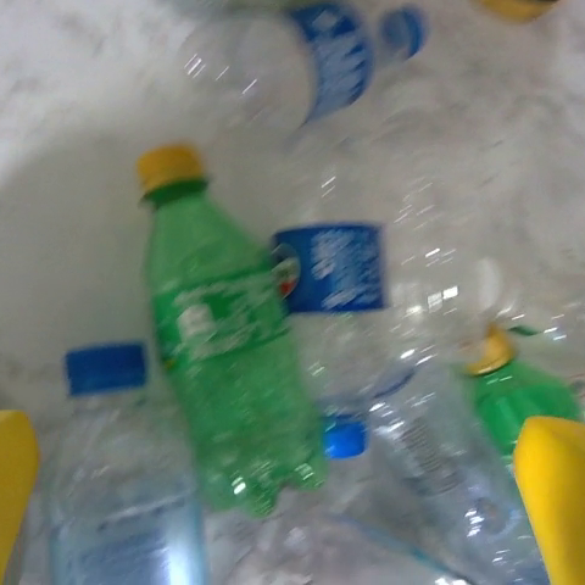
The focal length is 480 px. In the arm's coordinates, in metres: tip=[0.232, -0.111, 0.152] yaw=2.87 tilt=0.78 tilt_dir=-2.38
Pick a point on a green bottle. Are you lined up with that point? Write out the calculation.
Green bottle: at (229, 366)
Going straight down, the gripper lands at: (137, 388)
Gap right in the image ≈ 0.025 m
Gap up in the image ≈ 0.012 m
Image right, in the arm's axes = (cos(yaw), sin(yaw)) = (cos(2.87), sin(2.87)) = (-0.963, 0.268)
Image up, in the arm's axes = (-sin(yaw), cos(yaw)) = (-0.268, -0.963)
Move = gap right * image right + gap up * image up = 0.025 * (-0.963, 0.268) + 0.012 * (-0.268, -0.963) = (-0.027, -0.005) m
Goal = tip + move = (0.232, -0.111) + (-0.027, -0.005) = (0.205, -0.116) m
Length of the move = sqrt((-0.027)^2 + (-0.005)^2) = 0.027 m
Lined up (within 0.02 m)? 0.027 >= 0.02, so no
